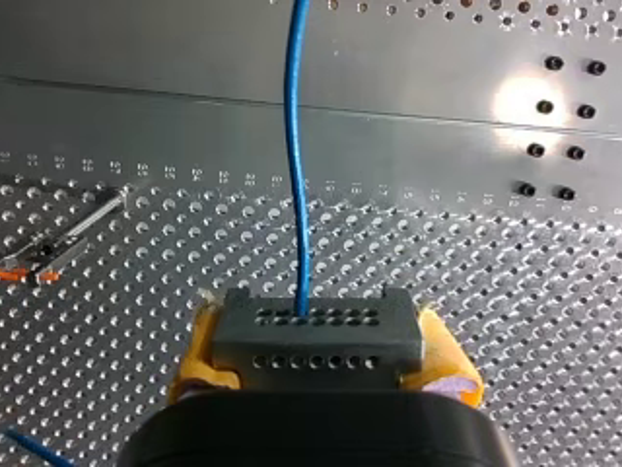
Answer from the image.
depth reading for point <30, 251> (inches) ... 12.7
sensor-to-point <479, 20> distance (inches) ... 16.1
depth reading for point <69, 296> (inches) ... 18.2
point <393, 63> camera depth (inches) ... 16.4
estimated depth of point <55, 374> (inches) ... 19.0
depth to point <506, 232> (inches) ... 17.9
